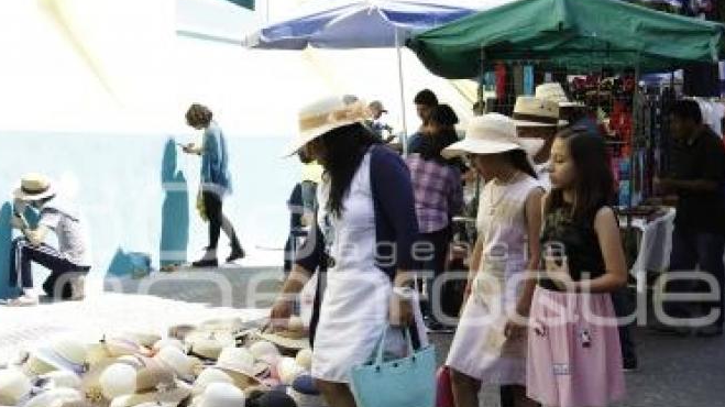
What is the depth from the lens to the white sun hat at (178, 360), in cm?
675.8
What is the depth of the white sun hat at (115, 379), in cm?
614.1
